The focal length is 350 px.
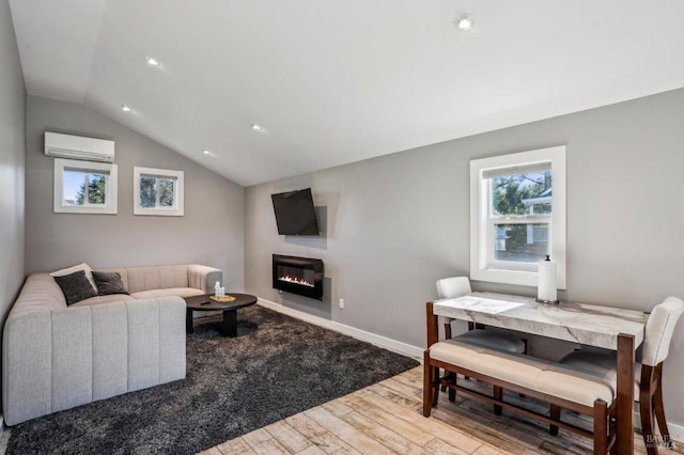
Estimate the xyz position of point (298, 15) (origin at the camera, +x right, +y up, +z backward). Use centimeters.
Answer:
(-29, 140, -232)

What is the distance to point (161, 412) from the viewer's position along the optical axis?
2.45 m

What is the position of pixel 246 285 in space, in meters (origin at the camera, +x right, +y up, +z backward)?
(-1.76, -1.07, -6.48)

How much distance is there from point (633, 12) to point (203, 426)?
3387 mm

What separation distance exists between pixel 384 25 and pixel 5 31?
2.77m

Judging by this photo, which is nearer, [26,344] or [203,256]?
[26,344]

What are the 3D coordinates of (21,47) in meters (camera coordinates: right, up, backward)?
(-3.14, 1.77, -3.46)

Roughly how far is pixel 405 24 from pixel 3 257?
123 inches

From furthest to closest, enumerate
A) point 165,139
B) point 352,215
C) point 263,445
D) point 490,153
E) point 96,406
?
point 165,139
point 352,215
point 490,153
point 96,406
point 263,445

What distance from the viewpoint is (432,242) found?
11.3 feet

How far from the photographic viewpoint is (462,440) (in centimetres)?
214

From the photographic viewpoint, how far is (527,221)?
9.38 feet

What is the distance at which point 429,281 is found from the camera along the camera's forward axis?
136 inches

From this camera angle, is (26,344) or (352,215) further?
(352,215)

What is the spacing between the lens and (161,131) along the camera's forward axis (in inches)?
201

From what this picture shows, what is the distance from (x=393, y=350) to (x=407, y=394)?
3.17 feet

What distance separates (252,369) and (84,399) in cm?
125

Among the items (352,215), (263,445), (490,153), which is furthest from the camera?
(352,215)

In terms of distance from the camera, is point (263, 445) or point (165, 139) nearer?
point (263, 445)

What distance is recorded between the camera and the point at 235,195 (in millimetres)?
6430

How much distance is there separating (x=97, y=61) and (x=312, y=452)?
13.9 feet

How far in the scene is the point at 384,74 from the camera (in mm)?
2668

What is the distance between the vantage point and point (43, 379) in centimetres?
235
